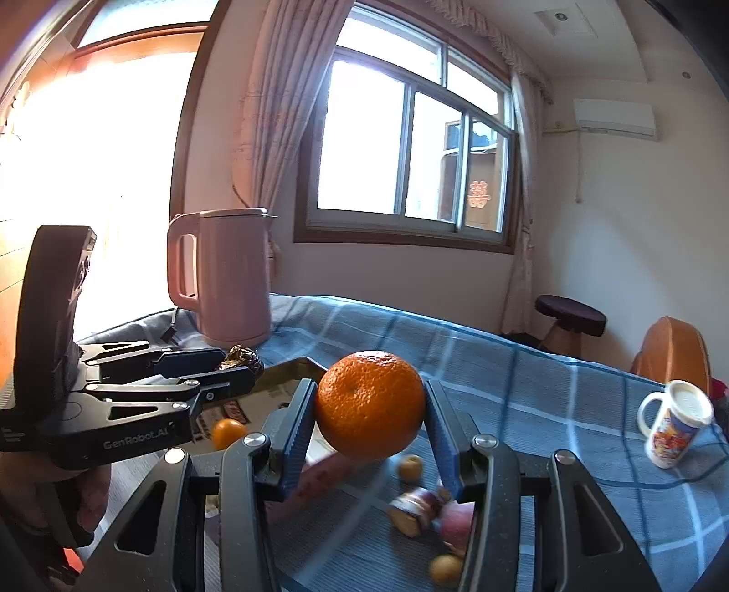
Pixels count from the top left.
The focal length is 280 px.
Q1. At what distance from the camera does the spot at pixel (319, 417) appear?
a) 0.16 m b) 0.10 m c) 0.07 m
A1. b

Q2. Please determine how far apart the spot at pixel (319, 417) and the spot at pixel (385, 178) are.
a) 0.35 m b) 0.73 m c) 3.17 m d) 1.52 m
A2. d

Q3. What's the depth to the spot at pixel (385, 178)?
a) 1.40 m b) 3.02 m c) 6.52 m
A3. a

